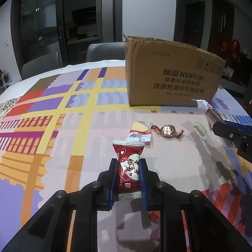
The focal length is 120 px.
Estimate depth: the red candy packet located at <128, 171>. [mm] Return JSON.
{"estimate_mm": 103}

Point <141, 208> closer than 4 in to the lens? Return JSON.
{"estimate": false}

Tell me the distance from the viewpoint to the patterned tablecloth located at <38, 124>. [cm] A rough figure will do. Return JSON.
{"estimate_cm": 24}

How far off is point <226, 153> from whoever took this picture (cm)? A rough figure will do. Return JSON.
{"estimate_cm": 18}

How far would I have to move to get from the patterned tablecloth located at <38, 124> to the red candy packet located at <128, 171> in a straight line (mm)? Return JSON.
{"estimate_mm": 268}

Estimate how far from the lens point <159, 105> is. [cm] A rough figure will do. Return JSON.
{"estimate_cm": 28}

